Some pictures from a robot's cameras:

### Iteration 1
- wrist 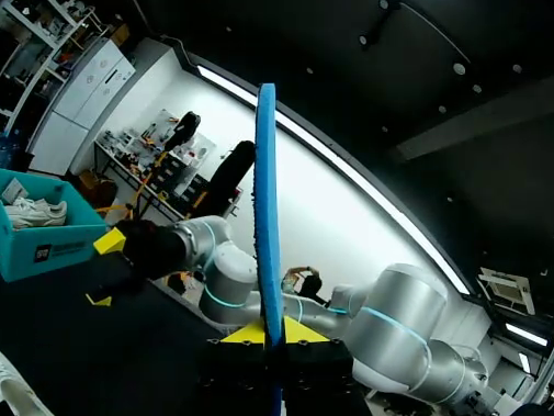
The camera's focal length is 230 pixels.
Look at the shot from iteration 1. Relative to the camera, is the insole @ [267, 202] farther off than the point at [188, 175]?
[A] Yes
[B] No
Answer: [B]

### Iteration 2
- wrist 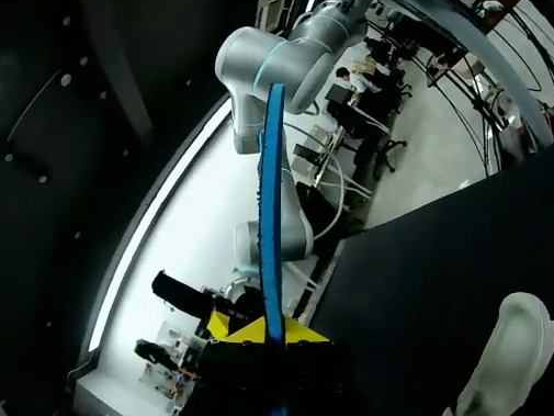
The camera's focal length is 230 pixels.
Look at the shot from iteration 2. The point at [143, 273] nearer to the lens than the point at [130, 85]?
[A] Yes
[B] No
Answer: [B]
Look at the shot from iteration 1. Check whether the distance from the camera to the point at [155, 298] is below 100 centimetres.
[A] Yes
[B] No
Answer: [A]
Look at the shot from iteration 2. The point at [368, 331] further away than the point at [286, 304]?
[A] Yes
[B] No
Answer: [B]
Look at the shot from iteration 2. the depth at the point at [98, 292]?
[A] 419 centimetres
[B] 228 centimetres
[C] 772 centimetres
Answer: [B]
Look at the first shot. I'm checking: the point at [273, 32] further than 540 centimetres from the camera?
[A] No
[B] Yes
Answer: [A]
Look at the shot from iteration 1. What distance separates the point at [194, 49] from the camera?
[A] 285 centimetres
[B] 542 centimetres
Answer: [A]
